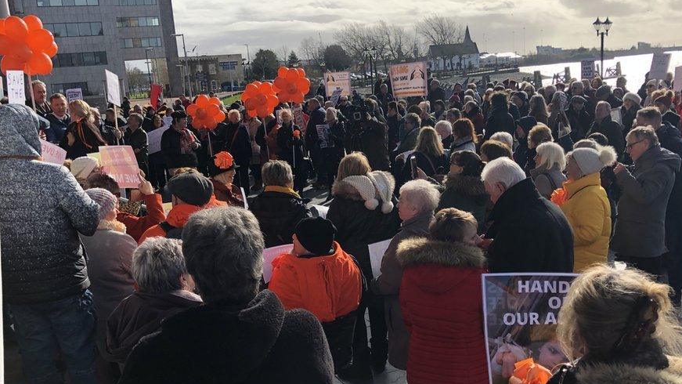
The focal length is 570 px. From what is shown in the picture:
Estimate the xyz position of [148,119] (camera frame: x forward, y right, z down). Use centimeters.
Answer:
(1384, -460, -173)

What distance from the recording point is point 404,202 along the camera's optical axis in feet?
13.6

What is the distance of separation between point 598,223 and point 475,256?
5.66 ft

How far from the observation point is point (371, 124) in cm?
964

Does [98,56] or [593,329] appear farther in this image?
[98,56]

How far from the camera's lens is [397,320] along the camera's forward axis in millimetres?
4098

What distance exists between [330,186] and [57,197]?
9.10 meters

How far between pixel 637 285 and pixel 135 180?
5.11m

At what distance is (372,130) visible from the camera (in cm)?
961

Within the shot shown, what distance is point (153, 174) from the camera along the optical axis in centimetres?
1221

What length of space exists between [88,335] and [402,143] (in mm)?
6490

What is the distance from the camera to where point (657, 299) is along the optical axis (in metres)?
1.89

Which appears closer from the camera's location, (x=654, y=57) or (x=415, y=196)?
(x=415, y=196)

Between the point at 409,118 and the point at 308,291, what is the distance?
5.99 metres

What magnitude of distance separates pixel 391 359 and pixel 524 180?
1584mm

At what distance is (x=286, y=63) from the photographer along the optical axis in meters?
71.6

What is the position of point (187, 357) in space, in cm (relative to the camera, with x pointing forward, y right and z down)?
(173, -46, 50)

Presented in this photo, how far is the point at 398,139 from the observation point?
12.7m

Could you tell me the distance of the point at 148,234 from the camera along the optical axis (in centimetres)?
419

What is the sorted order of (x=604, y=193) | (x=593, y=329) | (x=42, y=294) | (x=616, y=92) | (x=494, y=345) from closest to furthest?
(x=593, y=329), (x=494, y=345), (x=42, y=294), (x=604, y=193), (x=616, y=92)

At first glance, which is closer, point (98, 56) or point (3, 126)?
point (3, 126)

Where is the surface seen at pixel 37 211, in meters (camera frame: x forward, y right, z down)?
(3.38, -1.77, 0.11)

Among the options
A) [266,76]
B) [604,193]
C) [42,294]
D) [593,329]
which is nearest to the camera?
[593,329]
